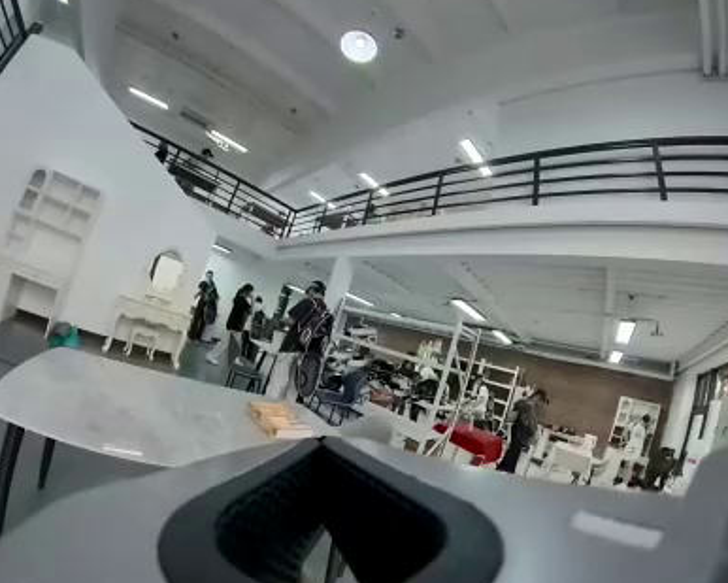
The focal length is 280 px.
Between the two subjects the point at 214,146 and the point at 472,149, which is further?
the point at 214,146

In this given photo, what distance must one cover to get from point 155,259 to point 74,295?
1231 millimetres

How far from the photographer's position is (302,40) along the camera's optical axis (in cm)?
460.3

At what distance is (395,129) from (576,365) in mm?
7166

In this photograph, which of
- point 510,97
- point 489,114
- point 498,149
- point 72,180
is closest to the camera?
point 72,180

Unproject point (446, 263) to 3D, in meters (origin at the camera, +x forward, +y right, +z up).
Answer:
(3.967, 1.151, 0.397)

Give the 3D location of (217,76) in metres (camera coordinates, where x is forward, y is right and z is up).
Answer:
(5.521, -3.433, 5.417)

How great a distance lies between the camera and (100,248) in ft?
9.198

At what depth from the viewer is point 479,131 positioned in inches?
218.72

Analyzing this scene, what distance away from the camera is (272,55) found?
499.7cm

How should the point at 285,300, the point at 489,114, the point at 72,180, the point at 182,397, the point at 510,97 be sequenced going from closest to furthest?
the point at 182,397, the point at 72,180, the point at 510,97, the point at 489,114, the point at 285,300

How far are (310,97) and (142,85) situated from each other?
5.076 meters

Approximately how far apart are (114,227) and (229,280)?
135.47 inches

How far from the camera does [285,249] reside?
244.83 inches

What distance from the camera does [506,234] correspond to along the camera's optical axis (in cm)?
300.9

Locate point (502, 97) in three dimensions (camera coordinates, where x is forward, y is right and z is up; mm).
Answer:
(4428, 2573, 3473)

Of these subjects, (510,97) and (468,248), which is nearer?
(468,248)

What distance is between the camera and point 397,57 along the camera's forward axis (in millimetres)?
4674

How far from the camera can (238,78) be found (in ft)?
18.374

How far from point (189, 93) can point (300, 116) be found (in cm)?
325.1

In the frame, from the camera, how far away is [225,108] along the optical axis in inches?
256.95

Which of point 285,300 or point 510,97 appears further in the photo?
point 285,300

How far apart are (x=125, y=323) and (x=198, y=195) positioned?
3444 mm
